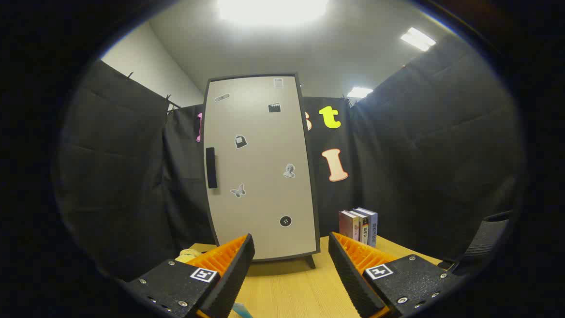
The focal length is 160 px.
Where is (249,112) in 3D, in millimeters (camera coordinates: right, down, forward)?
(-119, -191, 530)

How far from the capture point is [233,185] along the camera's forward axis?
1.585 ft

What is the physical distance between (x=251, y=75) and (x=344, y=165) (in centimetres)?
103.1

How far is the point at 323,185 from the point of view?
4.012 ft

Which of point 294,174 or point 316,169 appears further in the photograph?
point 316,169

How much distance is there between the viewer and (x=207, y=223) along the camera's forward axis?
41.38 inches

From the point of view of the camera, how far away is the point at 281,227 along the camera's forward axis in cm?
47.6

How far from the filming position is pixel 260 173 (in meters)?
0.501

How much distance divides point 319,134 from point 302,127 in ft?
2.592

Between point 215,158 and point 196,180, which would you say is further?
point 196,180

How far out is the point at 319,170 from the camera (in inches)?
49.02

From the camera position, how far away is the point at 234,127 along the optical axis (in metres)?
0.515

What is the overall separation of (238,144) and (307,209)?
0.341 meters

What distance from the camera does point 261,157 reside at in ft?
1.673

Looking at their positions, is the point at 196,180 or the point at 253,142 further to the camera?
the point at 196,180

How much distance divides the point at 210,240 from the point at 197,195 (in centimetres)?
44.7

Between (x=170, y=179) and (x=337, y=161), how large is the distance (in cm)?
143.7

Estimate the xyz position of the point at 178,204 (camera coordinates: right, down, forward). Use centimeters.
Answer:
(-88.6, 42.7, 103.5)

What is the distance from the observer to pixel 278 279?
0.418 m

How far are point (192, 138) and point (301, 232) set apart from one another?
47.55 inches

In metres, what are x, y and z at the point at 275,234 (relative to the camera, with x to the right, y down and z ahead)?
(-0.028, 0.289, 0.469)
